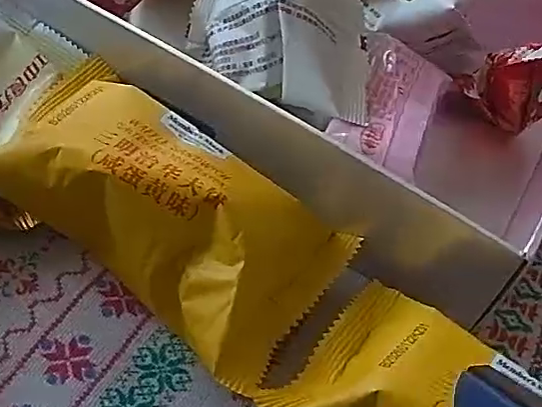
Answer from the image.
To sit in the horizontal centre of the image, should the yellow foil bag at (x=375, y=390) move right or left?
left
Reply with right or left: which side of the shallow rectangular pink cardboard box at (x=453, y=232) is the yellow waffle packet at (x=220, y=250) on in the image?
left
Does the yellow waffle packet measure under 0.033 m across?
No.
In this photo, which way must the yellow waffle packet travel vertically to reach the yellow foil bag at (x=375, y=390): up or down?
down
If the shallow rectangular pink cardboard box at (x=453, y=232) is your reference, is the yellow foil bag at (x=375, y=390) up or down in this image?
down
